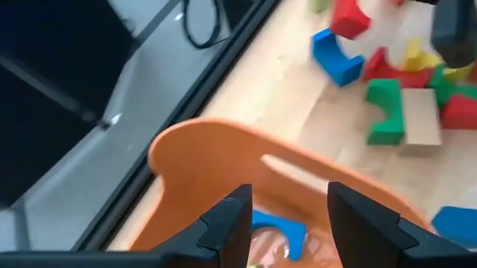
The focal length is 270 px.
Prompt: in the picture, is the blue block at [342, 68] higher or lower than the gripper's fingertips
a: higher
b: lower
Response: a

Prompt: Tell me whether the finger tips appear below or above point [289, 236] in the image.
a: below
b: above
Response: b

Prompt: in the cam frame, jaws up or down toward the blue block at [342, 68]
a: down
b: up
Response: b

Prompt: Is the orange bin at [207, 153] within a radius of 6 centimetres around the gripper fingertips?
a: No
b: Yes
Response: a

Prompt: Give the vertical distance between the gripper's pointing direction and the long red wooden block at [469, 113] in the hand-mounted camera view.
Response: Up by 0.4 centimetres.

